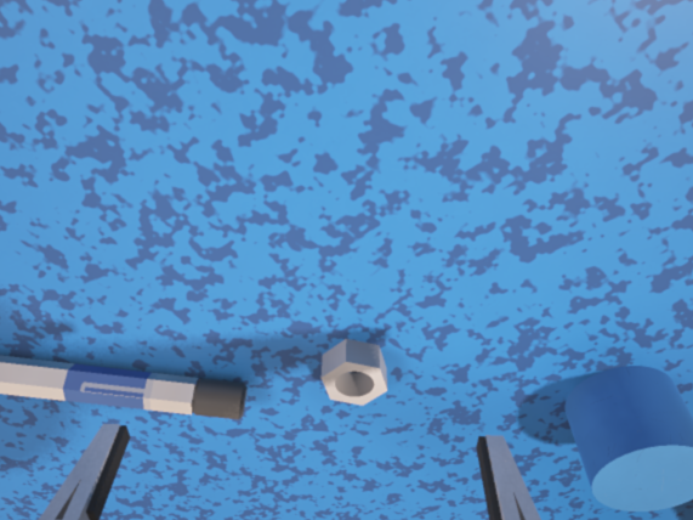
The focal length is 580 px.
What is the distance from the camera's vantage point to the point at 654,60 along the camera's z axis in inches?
4.35

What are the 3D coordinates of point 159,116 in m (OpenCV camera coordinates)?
(-0.038, -0.030, 0.119)

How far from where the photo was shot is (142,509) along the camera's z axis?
21.7 centimetres

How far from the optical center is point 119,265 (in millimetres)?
144

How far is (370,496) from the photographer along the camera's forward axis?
0.209 metres

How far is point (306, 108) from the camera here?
11.7cm

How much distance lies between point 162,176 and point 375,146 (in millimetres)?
47

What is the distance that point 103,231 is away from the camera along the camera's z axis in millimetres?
137

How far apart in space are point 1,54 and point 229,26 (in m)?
0.045

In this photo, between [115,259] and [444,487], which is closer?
[115,259]

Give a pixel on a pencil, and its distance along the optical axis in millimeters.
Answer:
(96, 385), 160 millimeters

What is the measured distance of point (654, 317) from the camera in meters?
0.152

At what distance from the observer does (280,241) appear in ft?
0.454

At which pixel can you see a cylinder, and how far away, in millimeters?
[638, 440], 147 millimeters

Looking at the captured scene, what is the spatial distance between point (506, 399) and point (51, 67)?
14.5cm

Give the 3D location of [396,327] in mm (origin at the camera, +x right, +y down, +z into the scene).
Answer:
(13, 18, 156)

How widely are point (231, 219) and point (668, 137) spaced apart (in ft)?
0.312

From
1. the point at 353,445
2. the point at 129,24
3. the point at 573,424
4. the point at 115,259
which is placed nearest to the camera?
the point at 129,24

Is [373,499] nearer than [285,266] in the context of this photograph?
No

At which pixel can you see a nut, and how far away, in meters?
[354, 382], 0.165 meters
